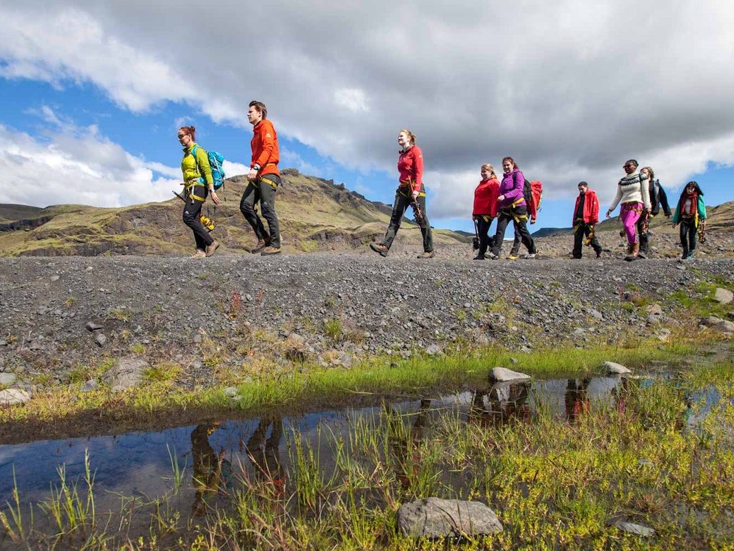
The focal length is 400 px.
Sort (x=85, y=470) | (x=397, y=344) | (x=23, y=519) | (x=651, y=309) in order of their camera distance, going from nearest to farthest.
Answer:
(x=23, y=519), (x=85, y=470), (x=397, y=344), (x=651, y=309)

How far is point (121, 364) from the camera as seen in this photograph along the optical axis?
6.01m

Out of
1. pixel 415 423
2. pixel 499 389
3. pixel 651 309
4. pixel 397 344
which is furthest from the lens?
pixel 651 309

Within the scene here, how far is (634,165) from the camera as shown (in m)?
12.6

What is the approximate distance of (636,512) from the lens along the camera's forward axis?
9.33ft

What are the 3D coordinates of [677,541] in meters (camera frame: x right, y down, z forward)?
(1.93, 1.66, 2.53)

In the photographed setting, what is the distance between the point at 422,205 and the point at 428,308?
3.74 m

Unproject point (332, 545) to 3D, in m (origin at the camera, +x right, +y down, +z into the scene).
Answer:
(-0.23, 1.80, 2.68)

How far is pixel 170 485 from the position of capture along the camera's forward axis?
3.38 metres

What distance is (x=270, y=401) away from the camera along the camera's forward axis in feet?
17.9

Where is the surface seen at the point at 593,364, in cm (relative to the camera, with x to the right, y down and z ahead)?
(415, 162, 746)

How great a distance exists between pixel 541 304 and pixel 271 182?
709 centimetres

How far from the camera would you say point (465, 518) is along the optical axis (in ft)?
9.02

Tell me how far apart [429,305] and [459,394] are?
296 cm

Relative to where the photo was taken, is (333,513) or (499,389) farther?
(499,389)

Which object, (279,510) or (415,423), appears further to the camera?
(415,423)

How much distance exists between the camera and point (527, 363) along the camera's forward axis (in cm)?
735

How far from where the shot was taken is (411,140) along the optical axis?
36.9 feet

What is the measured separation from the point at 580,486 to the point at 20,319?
8109 mm

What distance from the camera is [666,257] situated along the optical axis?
1510 cm

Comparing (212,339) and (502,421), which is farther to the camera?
(212,339)

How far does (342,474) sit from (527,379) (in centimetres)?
426

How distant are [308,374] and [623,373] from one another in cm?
541
